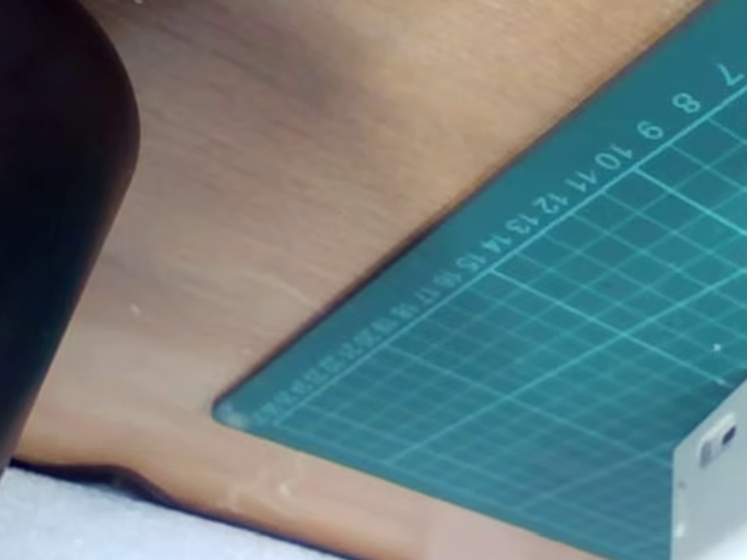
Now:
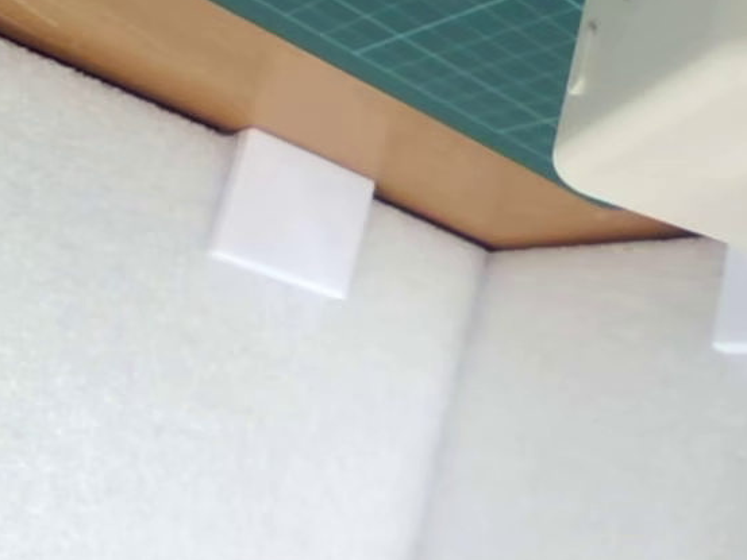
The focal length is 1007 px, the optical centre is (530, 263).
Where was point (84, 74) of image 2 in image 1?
[305, 549]
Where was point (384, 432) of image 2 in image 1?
out of view
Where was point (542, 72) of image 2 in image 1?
[649, 505]
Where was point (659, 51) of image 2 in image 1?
[729, 508]
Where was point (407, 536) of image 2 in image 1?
out of view
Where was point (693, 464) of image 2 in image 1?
out of view
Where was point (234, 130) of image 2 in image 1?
out of view
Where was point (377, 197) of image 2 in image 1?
out of view
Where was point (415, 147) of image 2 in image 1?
out of view
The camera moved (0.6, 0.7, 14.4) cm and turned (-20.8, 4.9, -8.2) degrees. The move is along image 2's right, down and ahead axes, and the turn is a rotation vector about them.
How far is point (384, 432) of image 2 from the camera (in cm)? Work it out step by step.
Match in image 1: out of view, so can't triangulate
Depth ≈ 53.0 cm
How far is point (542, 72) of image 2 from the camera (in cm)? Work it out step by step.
Match in image 1: (649, 505)
Lens distortion: small
Corrected for the turn = (649, 505) rotated by (20.8, -4.9, 8.2) degrees = (551, 143)
Shift in y = 143 − 72 = 71 px
Pixels from centre = 143 − 263 = -120 px
Depth = (focal length × move down − pixels from centre × move ahead) / shift = (1007 × 0.7 − (-120) × 14.4) / 71 = (704.9 − (-1728)) / 71 = 2432.9 / 71 = 34.3 cm
